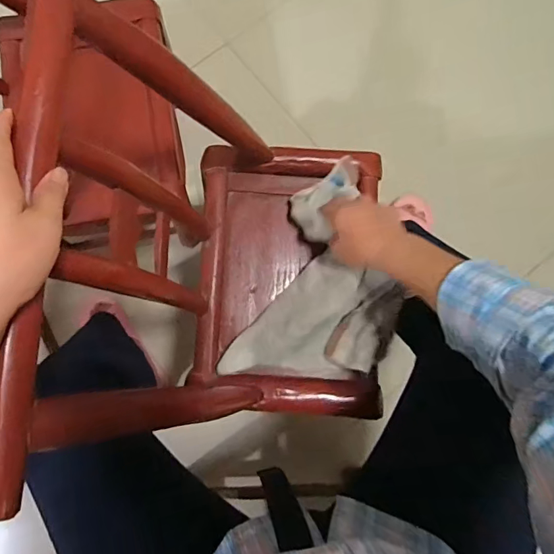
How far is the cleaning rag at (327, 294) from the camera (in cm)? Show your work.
Endpoints: (352, 159), (257, 375)
True size ≈ 31.1 cm
Apparent size = sqrt((352 - 257)^2 + (375 - 159)^2) = 236 px
Focal length ≈ 450 px
Distance from the camera = focal length * true size / apparent size = 450 * 31.1 / 236 = 59.3 cm
